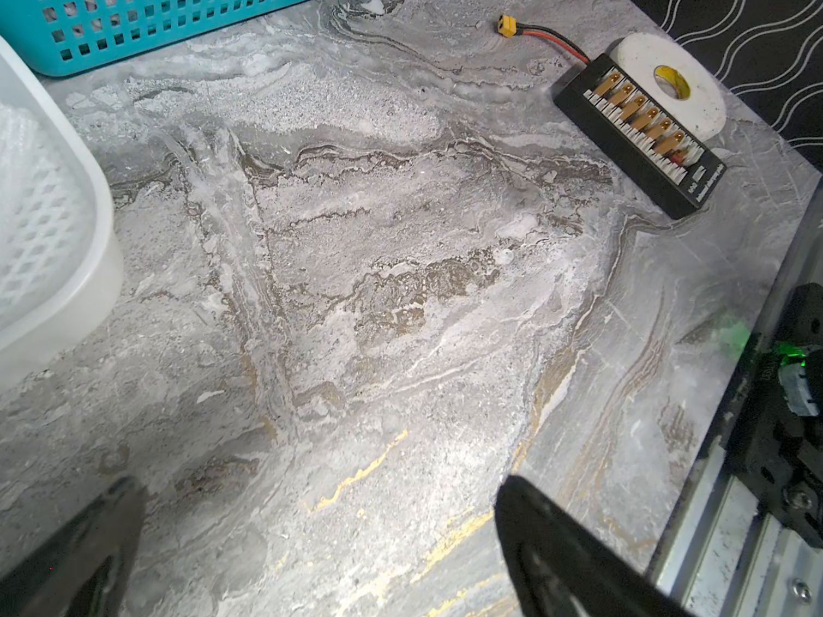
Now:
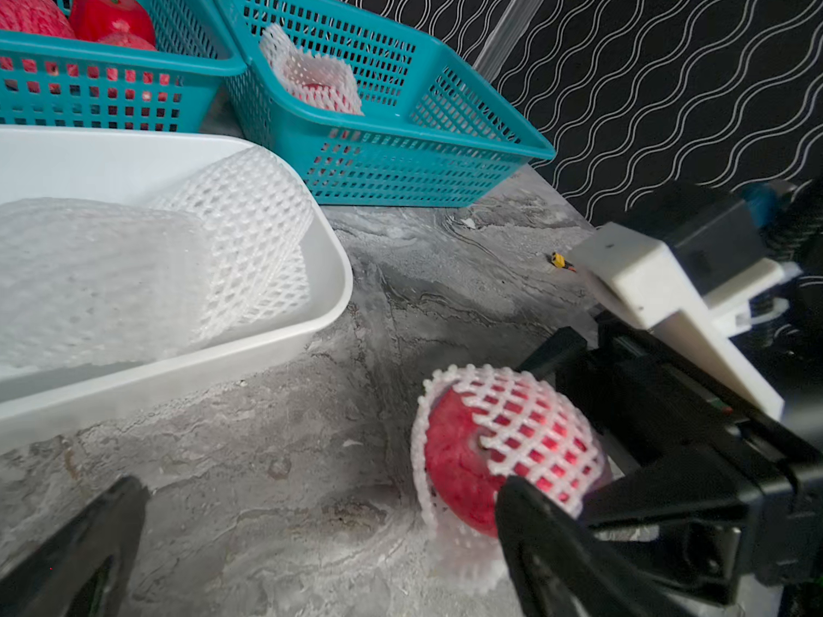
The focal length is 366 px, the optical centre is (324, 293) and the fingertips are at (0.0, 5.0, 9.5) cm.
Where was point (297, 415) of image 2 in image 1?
[130, 387]
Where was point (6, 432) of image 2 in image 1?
out of view
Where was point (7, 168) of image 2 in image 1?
out of view
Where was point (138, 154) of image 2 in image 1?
out of view
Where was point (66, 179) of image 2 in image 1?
out of view
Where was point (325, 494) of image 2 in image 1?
[178, 468]
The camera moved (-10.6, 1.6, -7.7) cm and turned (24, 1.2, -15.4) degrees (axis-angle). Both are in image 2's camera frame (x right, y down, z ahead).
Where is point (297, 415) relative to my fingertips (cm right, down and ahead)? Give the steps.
Same point in image 1: (130, 387)
Lens distortion: small
Corrected for the turn = (130, 387) rotated by (-24, -1.2, 15.4) degrees = (36, 508)
Shift in x = 36 - 297 = -261 px
Pixels from centre = 36 - 324 = -288 px
Depth = (focal length * move right - pixels from centre * move ahead) / shift = (366 * (-10.6) - (-288) * (-7.7)) / (-261) = (-3879.6 - 2217.6) / (-261) = -6097.2 / (-261) = 23.4 cm
Right of the camera ~ -1.7 cm
Down from the camera ~ 7.3 cm
From the fingertips = (right, down, depth) - fingertips = (-1.7, 7.3, 23.4) - (0.0, 5.0, 9.5) = (-1.7, 2.3, 13.9) cm
If I closed now, would that point be between the fingertips? no
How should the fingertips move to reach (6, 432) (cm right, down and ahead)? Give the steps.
Same point in image 1: out of view, so can't triangulate
Estimated depth ~ 14.1 cm
Right of the camera ~ -12.3 cm
Down from the camera ~ 5.0 cm
From the fingertips = (right, down, depth) - fingertips = (-12.3, 5.0, 14.1) - (0.0, 5.0, 9.5) = (-12.3, 0.0, 4.6) cm
If I closed now, would that point be between the fingertips? no
